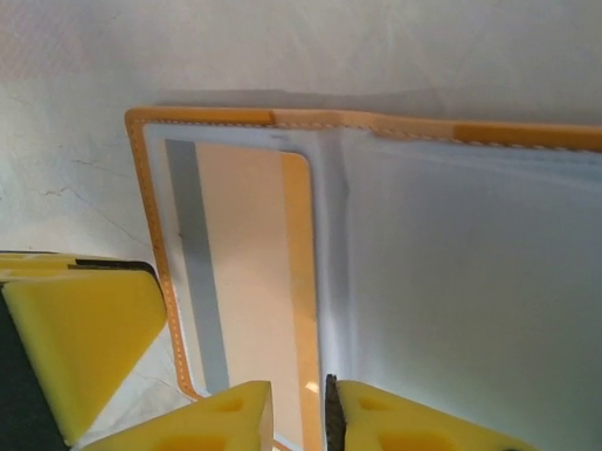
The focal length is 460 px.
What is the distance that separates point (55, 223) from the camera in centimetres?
21.4

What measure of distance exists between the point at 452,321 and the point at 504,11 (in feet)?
0.176

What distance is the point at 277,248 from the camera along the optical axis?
0.108 meters

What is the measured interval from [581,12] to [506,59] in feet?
0.037

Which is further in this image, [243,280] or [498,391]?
[243,280]

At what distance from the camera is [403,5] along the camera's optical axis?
0.264ft

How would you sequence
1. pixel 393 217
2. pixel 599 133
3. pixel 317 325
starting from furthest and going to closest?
1. pixel 317 325
2. pixel 393 217
3. pixel 599 133

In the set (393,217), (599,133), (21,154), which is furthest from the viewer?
(21,154)

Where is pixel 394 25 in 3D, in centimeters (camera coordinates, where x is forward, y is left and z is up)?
(8.3, -1.7, 3.6)

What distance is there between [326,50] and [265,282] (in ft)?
0.184

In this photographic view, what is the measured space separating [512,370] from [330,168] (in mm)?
51

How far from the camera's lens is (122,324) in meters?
0.107

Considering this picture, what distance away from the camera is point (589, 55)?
0.067m

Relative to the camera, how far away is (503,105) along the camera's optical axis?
7.6cm

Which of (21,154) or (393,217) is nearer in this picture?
(393,217)

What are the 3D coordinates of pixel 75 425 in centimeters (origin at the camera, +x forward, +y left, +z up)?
(9.2, 4.6, -4.1)

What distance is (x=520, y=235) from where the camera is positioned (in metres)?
0.074

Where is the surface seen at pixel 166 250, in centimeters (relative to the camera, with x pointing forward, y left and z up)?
(14.2, 4.2, -0.8)

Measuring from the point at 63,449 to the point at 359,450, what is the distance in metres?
0.064

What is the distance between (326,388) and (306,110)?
57 millimetres

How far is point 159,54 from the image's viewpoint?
4.94 inches

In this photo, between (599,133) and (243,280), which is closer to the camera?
(599,133)

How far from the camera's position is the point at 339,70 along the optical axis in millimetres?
93
